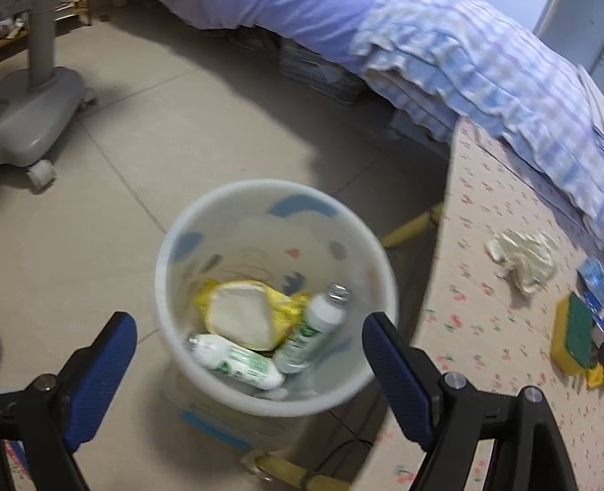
Q1. Tell me how far into the scene the spot at 170,159 sits, measured from the camera. (Unit: mm) A rough figure will do.
A1. The spot at 170,159 appears at a camera distance of 638 millimetres.

Q2. Are the camera and the spot at 329,224 less than 200 millimetres apart? Return a boolean.
A2. False

Q3. I'm wondering how far the spot at 170,159 is from the spot at 121,458. (Unit: mm) A rough figure will do.
A3. Going straight from the spot at 121,458 to the spot at 170,159 covers 604 millimetres.

Q4. i need the depth for the spot at 20,284
(Unit: mm) A rough figure will do.
A4. The camera is separated from the spot at 20,284 by 404 millimetres.

